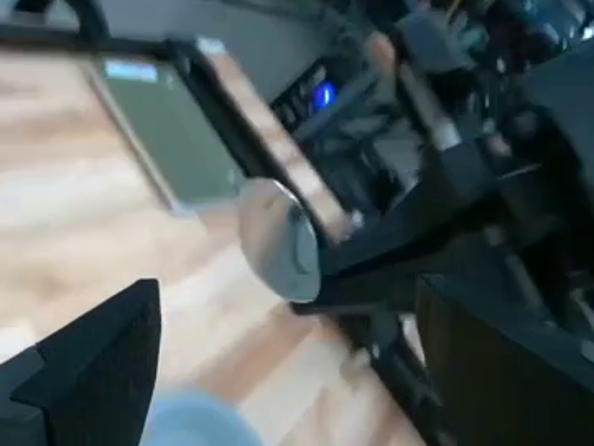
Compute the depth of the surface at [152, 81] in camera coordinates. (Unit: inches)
22 in
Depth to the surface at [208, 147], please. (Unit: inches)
23 in
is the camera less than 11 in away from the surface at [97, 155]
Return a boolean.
false
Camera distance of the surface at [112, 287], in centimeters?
39 cm
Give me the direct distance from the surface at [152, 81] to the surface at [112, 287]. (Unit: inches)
11 in
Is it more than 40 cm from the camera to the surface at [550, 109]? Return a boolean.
false
